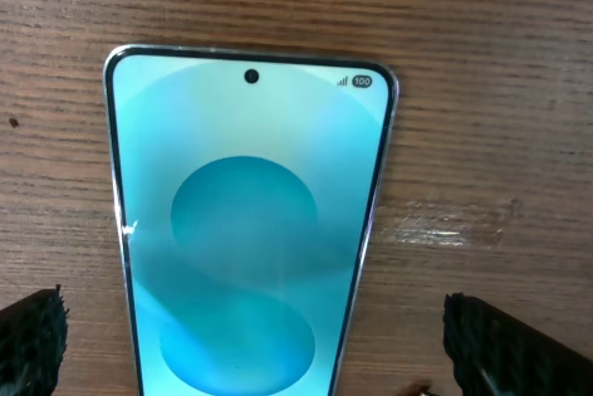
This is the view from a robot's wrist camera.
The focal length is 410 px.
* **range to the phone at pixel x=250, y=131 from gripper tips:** 1.7 inches
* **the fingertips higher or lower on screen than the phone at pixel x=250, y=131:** lower
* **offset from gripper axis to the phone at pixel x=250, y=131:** left: 0.1 inches and up: 1.4 inches
